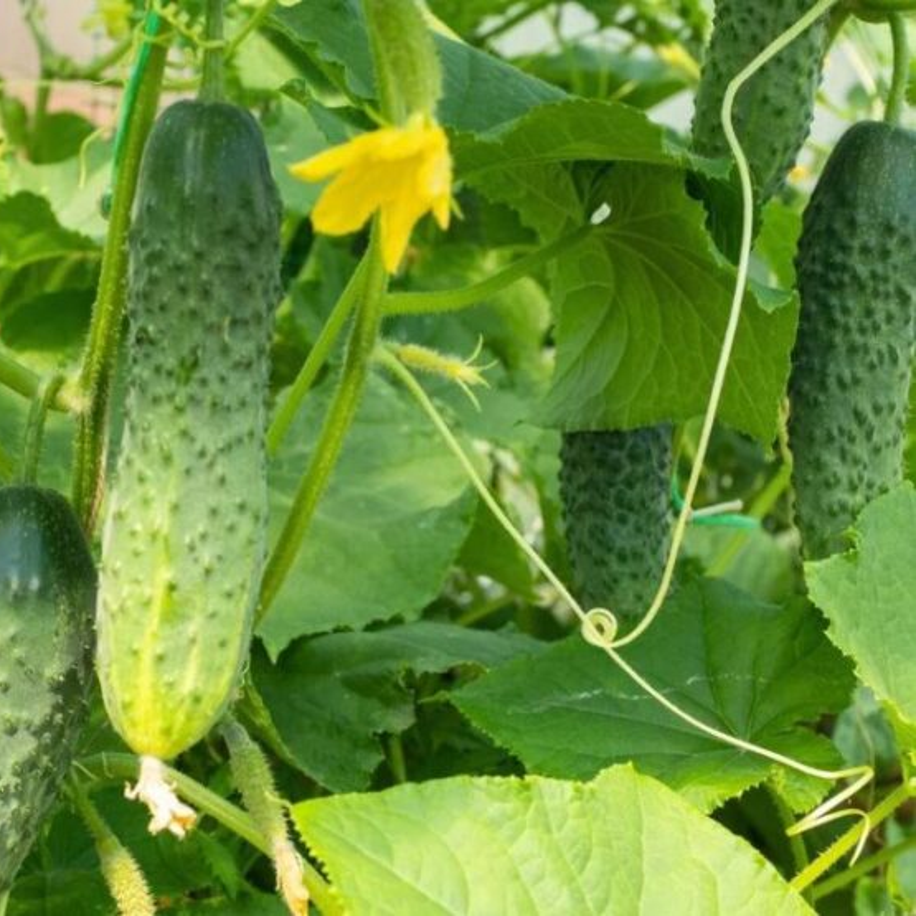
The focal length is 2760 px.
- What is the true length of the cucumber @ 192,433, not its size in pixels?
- 12.6 cm
